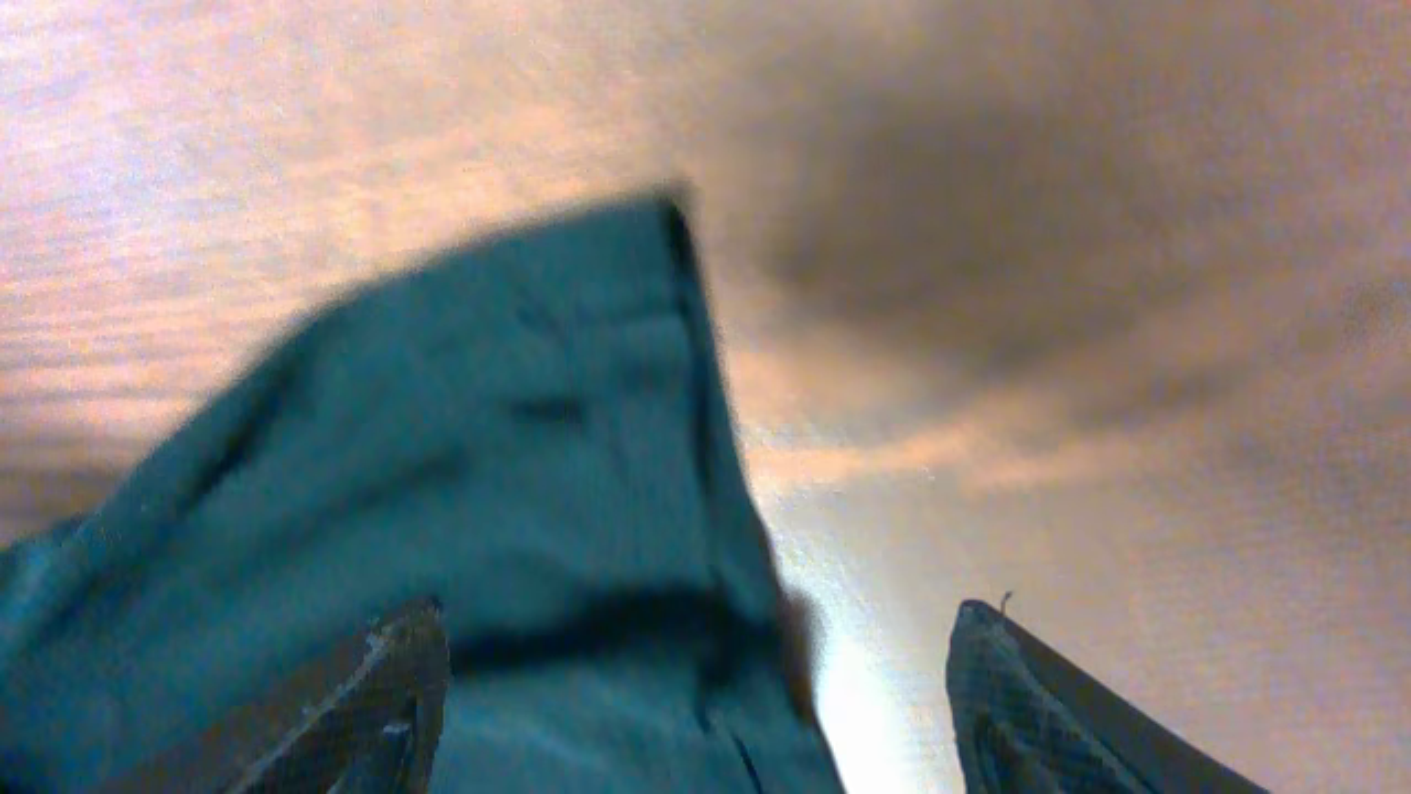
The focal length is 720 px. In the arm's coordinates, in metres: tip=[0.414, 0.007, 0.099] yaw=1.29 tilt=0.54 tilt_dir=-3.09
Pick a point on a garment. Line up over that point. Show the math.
Garment: at (468, 451)
Going straight down, the gripper lands at: (774, 547)
Offset right in the picture ≈ -0.093 m
Offset up in the picture ≈ 0.026 m
Picture right, in the arm's axes = (cos(yaw), sin(yaw)) = (cos(1.29), sin(1.29)) = (0.277, 0.961)
Picture up, in the arm's axes = (-sin(yaw), cos(yaw)) = (-0.961, 0.277)
Move = offset right × picture right + offset up × picture up = -0.093 × (0.277, 0.961) + 0.026 × (-0.961, 0.277) = (-0.051, -0.082) m
Goal = tip + move = (0.414, 0.007) + (-0.051, -0.082) = (0.363, -0.075) m
Length of the move = √((-0.051)² + (-0.082)²) = 0.097 m
Lined up before the move (within 0.02 m)? 0.097 ≥ 0.02, so no
